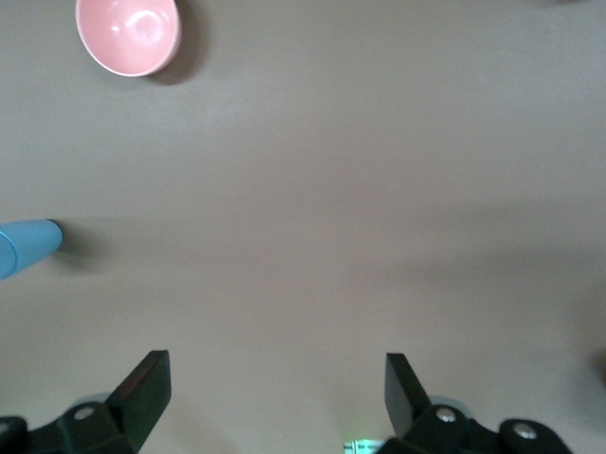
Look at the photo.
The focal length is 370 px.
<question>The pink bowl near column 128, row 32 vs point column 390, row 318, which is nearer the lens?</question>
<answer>the pink bowl near column 128, row 32</answer>
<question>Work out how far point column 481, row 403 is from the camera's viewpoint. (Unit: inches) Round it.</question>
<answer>25 in</answer>
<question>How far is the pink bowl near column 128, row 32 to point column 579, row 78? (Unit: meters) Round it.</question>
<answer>0.62 m</answer>
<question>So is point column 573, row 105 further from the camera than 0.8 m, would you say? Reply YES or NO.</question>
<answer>NO</answer>
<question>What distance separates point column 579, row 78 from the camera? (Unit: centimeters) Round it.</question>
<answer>49 cm</answer>
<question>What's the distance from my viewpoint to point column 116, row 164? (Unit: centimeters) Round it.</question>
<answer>57 cm</answer>
